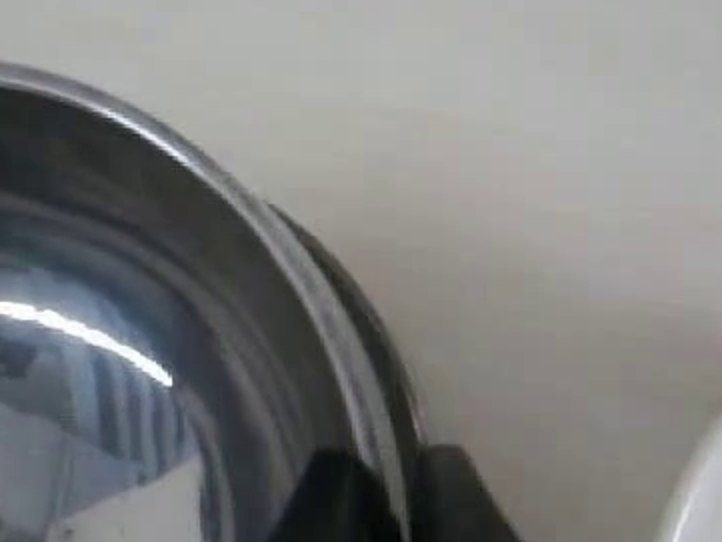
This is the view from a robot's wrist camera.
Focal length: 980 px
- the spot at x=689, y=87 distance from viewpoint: 9 in
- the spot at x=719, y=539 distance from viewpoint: 8 in
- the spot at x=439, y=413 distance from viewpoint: 9 in
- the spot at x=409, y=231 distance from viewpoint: 10 in
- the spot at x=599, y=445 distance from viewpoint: 9 in
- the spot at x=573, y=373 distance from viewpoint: 9 in
